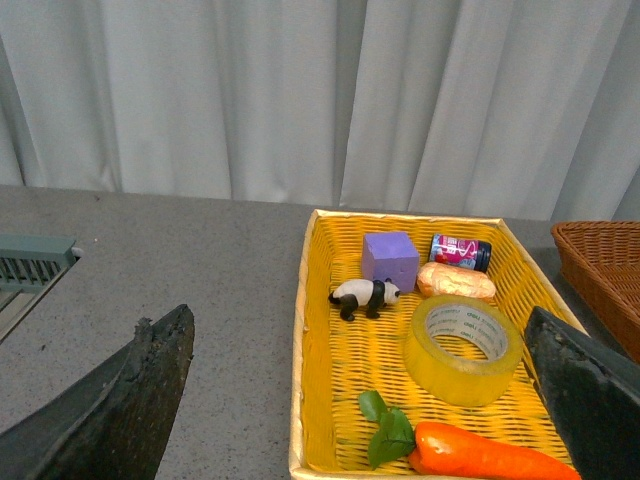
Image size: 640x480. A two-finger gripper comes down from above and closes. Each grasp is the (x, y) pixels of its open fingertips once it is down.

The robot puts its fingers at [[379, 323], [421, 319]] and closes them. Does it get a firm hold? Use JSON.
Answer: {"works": false, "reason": "finger_hits_object"}

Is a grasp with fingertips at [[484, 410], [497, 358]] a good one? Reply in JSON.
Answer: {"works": false, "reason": "finger_hits_object"}

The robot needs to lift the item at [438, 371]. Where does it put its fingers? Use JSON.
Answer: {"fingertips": [[471, 356], [514, 414]]}

